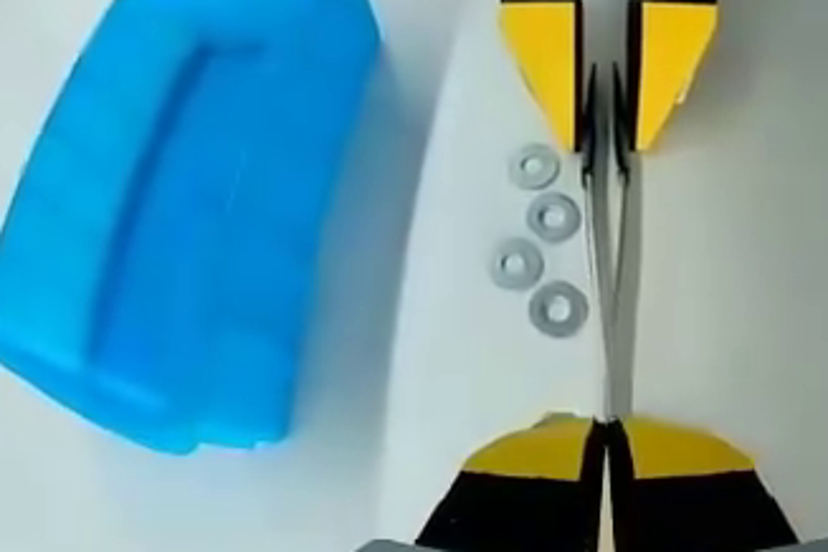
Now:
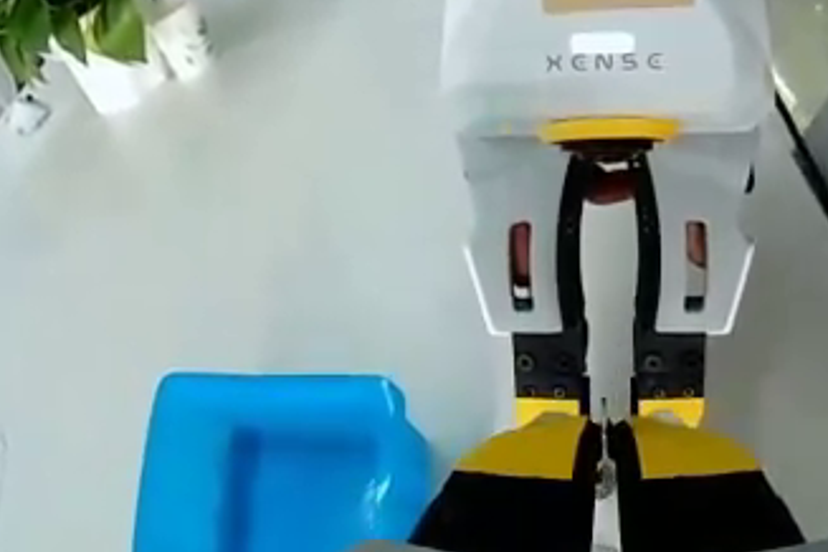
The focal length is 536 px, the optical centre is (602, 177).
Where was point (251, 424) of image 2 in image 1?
[210, 24]
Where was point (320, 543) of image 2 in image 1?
[238, 138]
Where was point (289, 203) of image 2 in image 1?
out of view
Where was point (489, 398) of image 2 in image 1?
[461, 0]
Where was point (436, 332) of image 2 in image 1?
out of view
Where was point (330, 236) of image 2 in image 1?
out of view
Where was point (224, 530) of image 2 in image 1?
[149, 140]
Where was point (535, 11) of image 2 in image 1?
out of view
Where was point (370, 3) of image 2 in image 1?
out of view
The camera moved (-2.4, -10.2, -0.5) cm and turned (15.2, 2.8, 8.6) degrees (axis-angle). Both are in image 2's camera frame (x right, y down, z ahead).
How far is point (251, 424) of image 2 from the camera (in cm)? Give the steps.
In image 1: (210, 24)
Lens distortion: too large to triangulate
Depth by eye ≈ 18.6 cm
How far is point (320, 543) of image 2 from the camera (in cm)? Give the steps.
In image 1: (238, 138)
Lens distortion: too large to triangulate
Depth by eye ≈ 15.9 cm
